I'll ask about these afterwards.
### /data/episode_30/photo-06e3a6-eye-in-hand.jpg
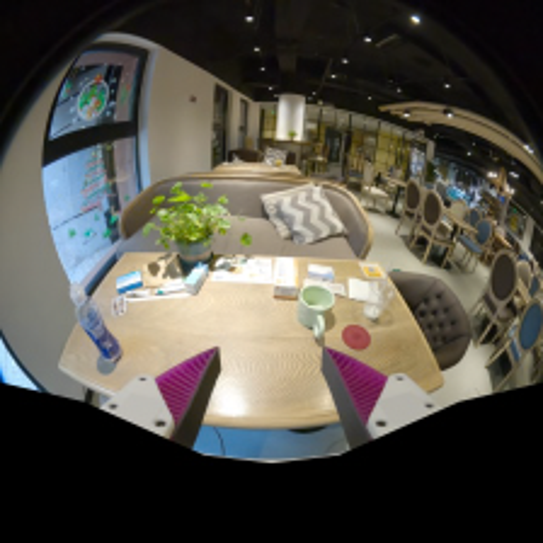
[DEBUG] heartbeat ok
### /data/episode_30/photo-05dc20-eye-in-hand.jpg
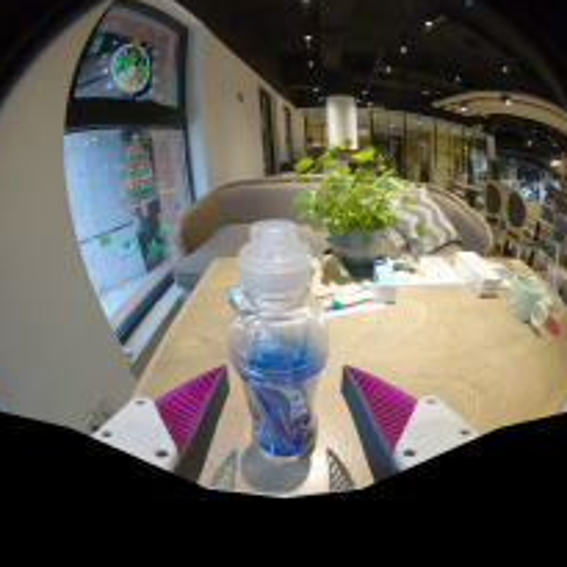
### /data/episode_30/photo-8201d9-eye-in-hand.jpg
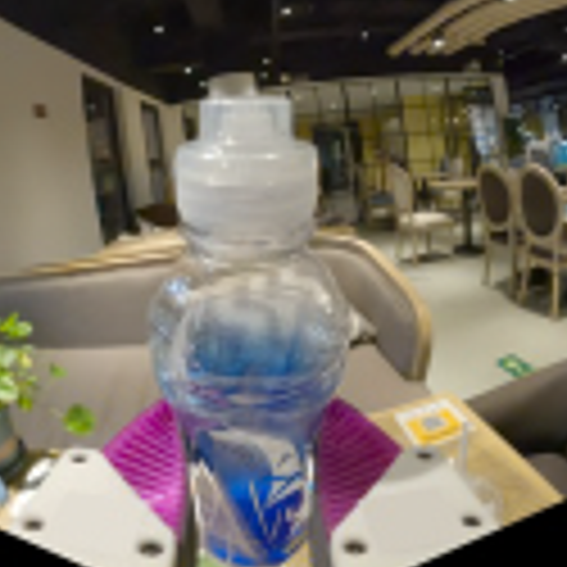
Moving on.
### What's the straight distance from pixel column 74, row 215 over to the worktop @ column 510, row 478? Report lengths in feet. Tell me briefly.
Around 10.7 ft, point to point.

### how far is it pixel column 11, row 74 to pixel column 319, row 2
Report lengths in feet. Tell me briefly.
Around 11.6 ft, point to point.

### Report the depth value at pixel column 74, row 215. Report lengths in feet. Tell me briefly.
Depth: 9.4 ft.

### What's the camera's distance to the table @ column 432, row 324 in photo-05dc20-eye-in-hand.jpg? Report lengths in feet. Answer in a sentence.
The depth is 1.3 ft.

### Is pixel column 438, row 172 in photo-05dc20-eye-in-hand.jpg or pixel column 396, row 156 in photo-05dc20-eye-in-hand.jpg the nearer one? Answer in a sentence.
It's pixel column 438, row 172 in photo-05dc20-eye-in-hand.jpg.

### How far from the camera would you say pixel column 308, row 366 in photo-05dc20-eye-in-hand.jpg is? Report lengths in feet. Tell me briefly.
Approximately 0.5 ft.

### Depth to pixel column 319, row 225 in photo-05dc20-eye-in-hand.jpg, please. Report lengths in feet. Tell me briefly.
1.8 ft from the camera.

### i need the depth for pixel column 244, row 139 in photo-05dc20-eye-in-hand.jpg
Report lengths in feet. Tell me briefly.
Around 8.0 ft.

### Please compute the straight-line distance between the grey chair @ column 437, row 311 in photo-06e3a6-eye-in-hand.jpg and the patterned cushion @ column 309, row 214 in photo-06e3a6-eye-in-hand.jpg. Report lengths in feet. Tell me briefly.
Somewhere around 3.4 ft.

